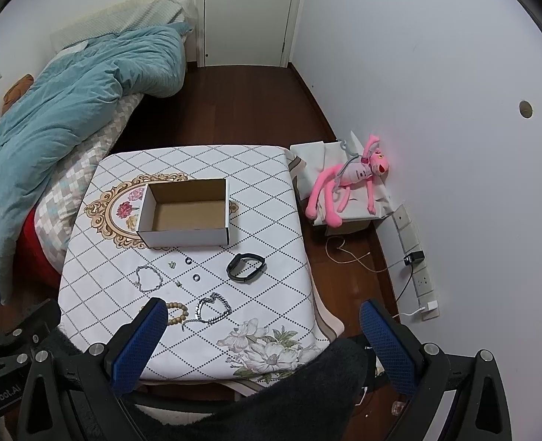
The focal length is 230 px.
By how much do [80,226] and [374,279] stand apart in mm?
1114

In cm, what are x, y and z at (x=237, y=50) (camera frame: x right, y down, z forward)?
(-32.3, -173.4, 184.3)

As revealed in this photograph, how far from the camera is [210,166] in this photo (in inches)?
22.78

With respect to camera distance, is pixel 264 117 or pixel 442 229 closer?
pixel 442 229

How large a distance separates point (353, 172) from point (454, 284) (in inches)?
23.22

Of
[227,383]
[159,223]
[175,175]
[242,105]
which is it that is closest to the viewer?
[227,383]

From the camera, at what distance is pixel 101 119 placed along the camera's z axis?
573 mm

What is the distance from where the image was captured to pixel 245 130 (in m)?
1.365

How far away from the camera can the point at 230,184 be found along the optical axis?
0.555 meters

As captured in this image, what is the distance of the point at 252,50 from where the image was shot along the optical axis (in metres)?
1.859

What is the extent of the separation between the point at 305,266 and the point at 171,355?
0.320 m

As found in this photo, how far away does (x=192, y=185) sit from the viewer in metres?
0.470

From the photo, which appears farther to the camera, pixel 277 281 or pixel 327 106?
pixel 327 106

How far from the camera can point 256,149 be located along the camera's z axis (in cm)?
63.5

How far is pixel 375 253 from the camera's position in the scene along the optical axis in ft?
3.195

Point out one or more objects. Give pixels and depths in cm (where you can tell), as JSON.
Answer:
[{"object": "door", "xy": [247, 18]}, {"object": "silver chain bracelet", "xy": [213, 309]}, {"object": "diamond-patterned cloth", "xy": [276, 278], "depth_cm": 44.5}, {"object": "wooden bead bracelet", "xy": [177, 314]}, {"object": "black band", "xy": [246, 266]}, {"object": "thin silver bracelet", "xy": [148, 278]}]

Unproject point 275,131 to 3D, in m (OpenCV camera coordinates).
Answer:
(0.029, -0.571, 1.398)

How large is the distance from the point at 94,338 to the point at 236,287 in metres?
0.327
